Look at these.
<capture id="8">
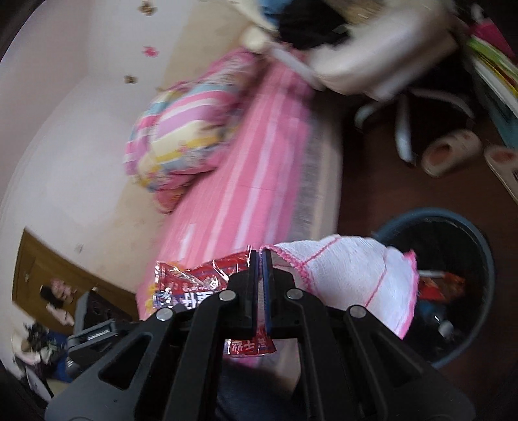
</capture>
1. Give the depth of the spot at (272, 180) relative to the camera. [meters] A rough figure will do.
0.49 meters
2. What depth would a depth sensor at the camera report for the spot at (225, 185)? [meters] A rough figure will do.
0.54 meters
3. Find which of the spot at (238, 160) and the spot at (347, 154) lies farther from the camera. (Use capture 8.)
The spot at (347, 154)
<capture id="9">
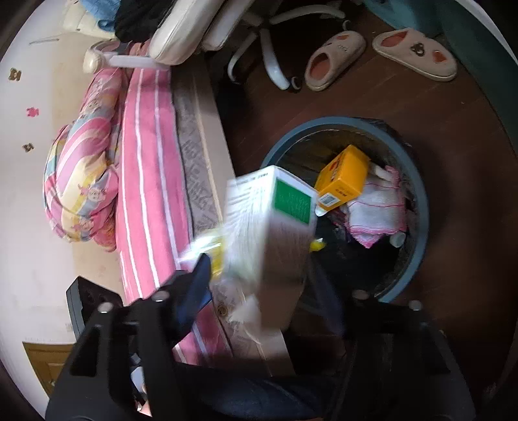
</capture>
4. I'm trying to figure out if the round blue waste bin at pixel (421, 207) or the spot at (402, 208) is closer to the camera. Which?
The round blue waste bin at pixel (421, 207)
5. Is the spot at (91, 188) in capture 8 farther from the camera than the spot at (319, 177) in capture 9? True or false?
True
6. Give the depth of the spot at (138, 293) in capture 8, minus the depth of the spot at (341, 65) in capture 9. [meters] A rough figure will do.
1.03 meters
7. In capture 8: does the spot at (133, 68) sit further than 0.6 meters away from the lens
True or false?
True
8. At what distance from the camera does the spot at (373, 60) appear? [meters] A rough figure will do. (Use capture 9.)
0.38 meters
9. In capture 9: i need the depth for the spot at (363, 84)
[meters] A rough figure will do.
0.43 meters
